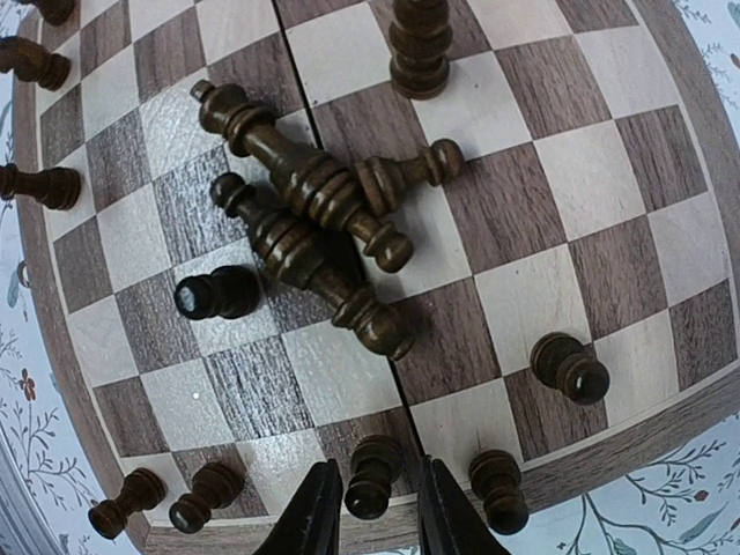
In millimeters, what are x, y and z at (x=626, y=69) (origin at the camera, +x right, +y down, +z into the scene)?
(82, -66, 97)

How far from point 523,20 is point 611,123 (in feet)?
0.139

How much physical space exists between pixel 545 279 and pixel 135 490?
0.518 ft

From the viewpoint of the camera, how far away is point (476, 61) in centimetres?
10.3

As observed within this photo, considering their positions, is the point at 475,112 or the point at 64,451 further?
the point at 64,451

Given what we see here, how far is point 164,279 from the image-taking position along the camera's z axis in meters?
0.117

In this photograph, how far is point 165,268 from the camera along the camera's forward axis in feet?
0.385

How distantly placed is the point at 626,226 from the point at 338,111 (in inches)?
3.62

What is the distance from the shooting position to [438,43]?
0.257ft

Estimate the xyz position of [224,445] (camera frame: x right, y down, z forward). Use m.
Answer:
(-0.050, 0.058, 0.118)

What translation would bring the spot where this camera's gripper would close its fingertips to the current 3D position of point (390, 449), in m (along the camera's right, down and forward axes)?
(0.004, -0.002, 0.013)

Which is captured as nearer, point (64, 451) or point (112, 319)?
point (112, 319)

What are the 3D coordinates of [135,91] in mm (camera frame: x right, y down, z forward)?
(-86, -67, 116)

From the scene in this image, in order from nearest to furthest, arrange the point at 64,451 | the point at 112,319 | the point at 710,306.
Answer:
the point at 710,306 < the point at 112,319 < the point at 64,451

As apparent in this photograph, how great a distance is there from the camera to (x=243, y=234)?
113 millimetres

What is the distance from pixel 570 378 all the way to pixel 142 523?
17.3cm

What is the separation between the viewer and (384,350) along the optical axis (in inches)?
3.83

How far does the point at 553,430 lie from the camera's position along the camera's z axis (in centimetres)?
10.6

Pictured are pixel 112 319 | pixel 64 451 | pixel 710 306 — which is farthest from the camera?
pixel 64 451

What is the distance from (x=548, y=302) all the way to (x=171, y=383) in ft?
0.403

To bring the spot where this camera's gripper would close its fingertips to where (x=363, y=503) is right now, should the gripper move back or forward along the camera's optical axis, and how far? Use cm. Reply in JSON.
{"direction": "back", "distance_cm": 1.9}

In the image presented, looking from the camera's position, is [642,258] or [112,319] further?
[112,319]

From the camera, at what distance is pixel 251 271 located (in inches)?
4.46

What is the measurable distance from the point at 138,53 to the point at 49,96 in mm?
56

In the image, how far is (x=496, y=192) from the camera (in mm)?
104

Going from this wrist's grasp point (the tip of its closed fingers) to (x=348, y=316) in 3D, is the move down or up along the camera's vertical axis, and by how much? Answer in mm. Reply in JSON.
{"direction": "up", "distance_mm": 42}

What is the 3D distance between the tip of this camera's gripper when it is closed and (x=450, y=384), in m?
0.033
